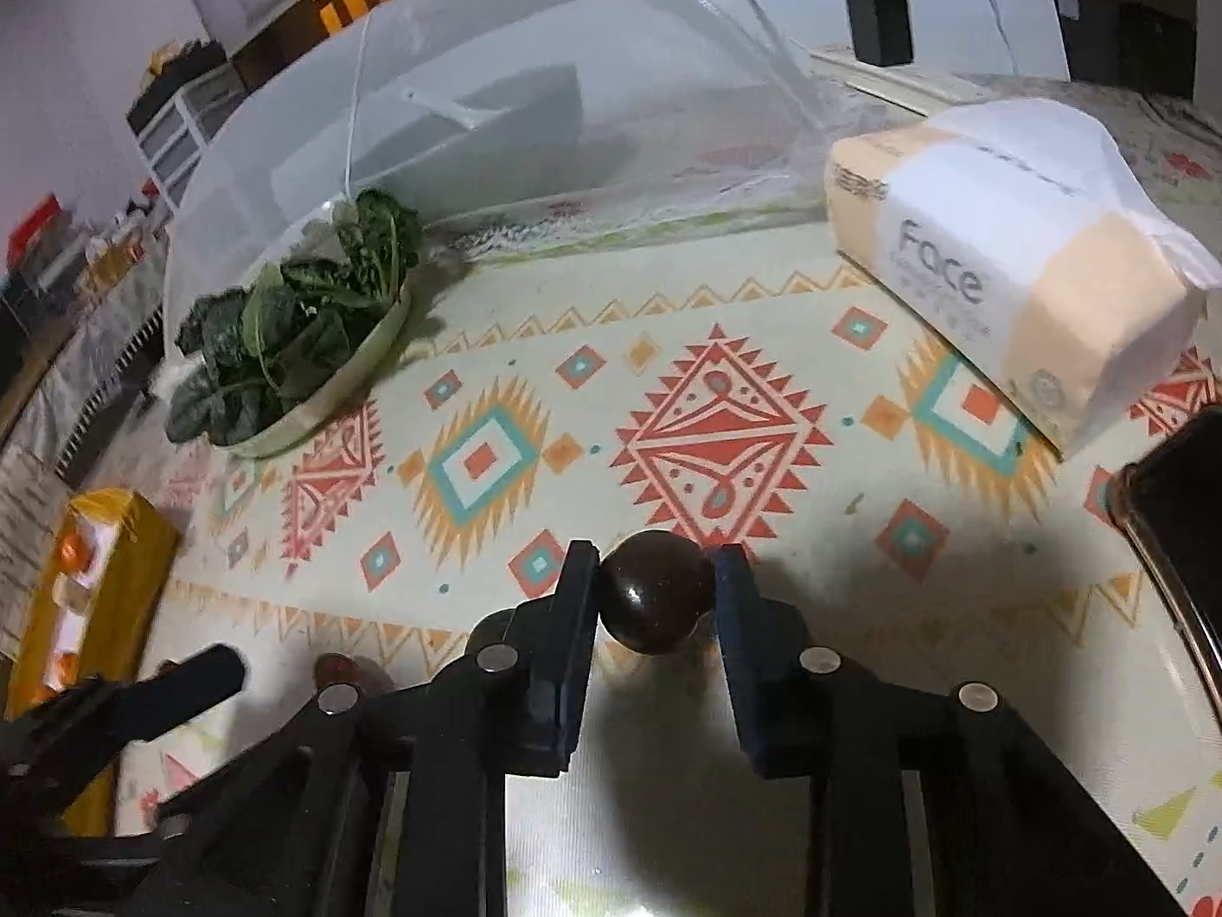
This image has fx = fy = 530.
How far does the glossy dark round fruit near (655, 589) lie from the point of view of this shot (mm)?
=> 119 mm
How wide must the gripper open to fit around the glossy dark round fruit near (655, 589) (mm)?
=> 31 mm
